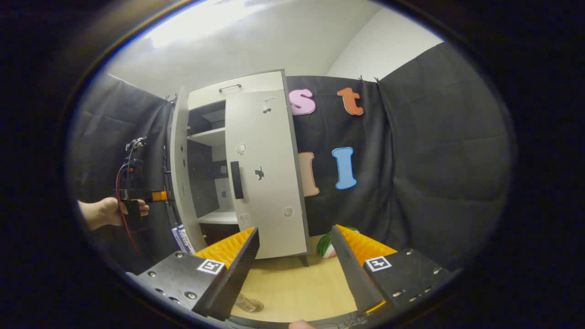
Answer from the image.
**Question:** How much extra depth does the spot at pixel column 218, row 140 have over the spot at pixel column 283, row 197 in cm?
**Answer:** 13.6 cm

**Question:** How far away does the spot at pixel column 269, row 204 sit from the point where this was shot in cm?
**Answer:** 53.7 cm

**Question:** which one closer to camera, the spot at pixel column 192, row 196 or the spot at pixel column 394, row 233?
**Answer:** the spot at pixel column 192, row 196

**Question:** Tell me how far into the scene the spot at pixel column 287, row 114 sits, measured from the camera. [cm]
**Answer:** 55.0 cm

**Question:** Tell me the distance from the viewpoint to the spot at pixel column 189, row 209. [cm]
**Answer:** 47.4 cm

